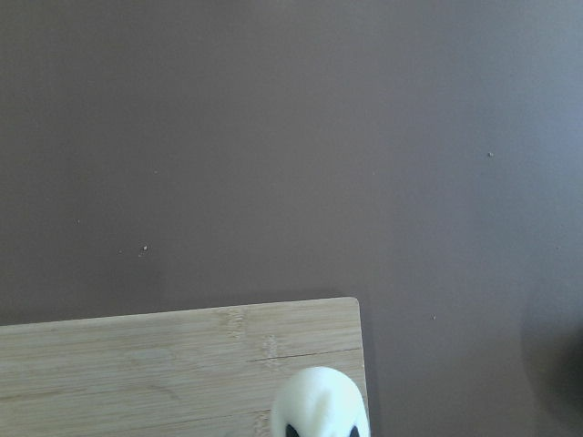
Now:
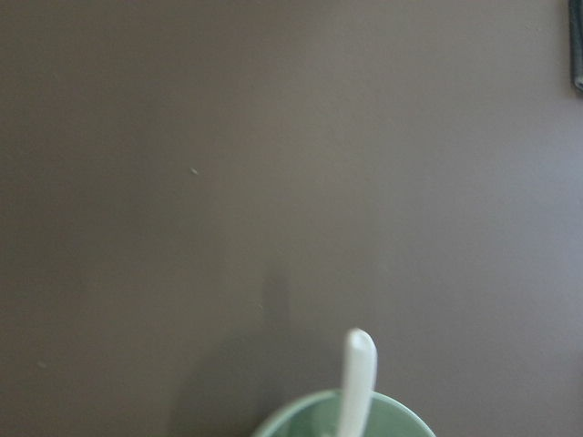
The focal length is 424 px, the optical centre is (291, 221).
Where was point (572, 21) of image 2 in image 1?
out of view
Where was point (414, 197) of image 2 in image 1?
out of view
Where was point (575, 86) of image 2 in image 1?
out of view
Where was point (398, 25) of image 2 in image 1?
out of view
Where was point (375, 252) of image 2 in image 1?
out of view
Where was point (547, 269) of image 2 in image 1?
out of view
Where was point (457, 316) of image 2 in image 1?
out of view
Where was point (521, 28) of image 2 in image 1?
out of view
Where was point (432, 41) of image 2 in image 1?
out of view
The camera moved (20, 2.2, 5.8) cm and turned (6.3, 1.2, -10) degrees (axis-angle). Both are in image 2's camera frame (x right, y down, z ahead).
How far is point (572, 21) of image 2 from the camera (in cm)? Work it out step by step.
Same point in image 1: out of view, so can't triangulate
Estimated depth ≈ 44.2 cm
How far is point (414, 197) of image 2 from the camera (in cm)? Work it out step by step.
Same point in image 1: out of view, so can't triangulate
Estimated depth ≈ 34.4 cm
